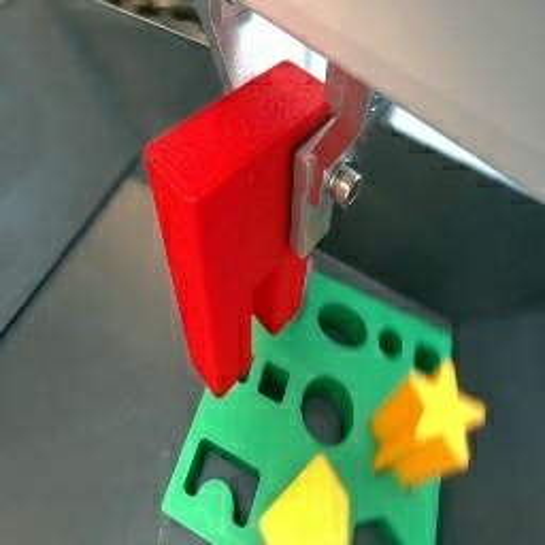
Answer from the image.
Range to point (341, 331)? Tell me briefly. Looks like 40.4 cm.
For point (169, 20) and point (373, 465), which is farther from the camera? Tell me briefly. Point (169, 20), by depth.
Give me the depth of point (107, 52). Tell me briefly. Maybe 46.4 cm.
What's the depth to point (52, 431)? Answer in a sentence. The depth is 35.9 cm.
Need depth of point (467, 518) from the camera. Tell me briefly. Roughly 31.2 cm.
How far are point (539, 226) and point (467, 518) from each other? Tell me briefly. Around 22.3 cm.
